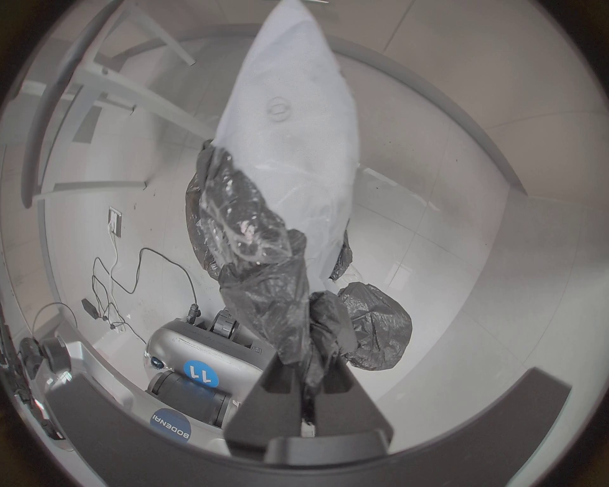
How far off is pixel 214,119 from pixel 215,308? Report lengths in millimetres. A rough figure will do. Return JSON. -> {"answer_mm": 645}
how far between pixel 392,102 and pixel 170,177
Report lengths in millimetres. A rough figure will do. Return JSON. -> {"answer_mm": 744}
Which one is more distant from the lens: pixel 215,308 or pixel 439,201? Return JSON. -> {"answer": "pixel 215,308"}
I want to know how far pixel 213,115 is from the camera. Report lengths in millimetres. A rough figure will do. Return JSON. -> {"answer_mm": 383}
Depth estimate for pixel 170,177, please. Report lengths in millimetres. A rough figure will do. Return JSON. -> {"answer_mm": 427}
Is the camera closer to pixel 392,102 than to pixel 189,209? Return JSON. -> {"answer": false}
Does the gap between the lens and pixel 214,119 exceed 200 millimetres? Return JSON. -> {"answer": true}
